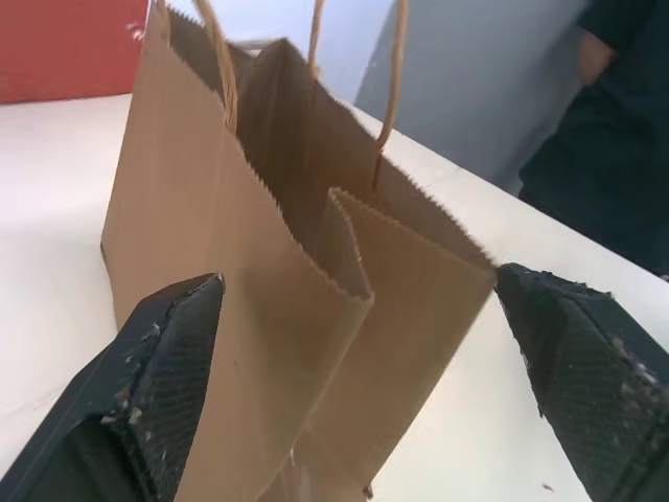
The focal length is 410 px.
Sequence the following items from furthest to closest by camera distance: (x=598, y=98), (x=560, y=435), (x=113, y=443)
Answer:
1. (x=598, y=98)
2. (x=560, y=435)
3. (x=113, y=443)

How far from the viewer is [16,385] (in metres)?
0.207

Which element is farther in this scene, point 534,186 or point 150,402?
point 534,186

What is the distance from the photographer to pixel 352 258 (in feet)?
0.317

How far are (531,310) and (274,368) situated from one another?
0.062 metres

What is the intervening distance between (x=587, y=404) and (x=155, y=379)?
7.1 centimetres

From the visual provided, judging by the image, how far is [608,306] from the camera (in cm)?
7.2

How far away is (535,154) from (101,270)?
0.903 m

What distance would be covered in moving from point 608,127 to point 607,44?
16.7 centimetres

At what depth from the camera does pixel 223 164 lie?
12.7cm

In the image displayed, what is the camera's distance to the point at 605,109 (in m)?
0.822

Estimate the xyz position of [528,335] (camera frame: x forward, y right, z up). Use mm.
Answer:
(88, 42, -17)

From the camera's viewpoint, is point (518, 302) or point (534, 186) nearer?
point (518, 302)

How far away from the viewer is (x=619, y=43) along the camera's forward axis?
0.811 meters

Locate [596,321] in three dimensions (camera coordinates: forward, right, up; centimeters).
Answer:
(6.9, 4.4, -1.1)

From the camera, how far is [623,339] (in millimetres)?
65

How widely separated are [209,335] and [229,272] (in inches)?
1.36

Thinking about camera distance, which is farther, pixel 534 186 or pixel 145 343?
pixel 534 186

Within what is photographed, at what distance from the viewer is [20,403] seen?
7.91 inches

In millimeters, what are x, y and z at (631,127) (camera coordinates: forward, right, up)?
(799, 587, 249)

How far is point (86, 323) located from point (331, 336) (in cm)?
21.3

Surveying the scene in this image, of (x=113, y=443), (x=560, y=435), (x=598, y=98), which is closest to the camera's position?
(x=113, y=443)

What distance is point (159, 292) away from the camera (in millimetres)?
81
